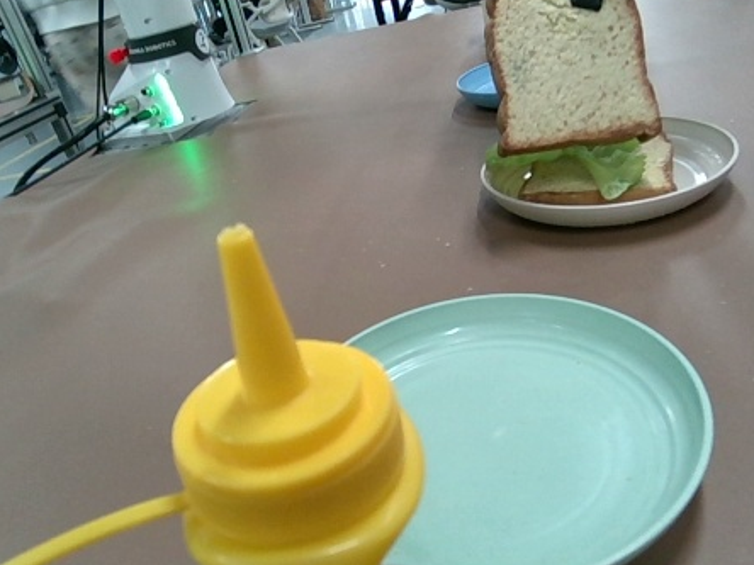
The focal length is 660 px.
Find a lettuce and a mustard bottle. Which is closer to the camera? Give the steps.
Lettuce: pixel (617, 165), depth ~ 50.0 cm
Mustard bottle: pixel (296, 443), depth ~ 9.2 cm
Compare the depths: 9.2 < 50.0
Closer to the camera: mustard bottle
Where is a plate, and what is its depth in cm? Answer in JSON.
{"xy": [564, 419], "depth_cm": 31.5}
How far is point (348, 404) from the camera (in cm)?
9.7
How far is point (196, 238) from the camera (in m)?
0.634
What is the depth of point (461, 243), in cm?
51.3
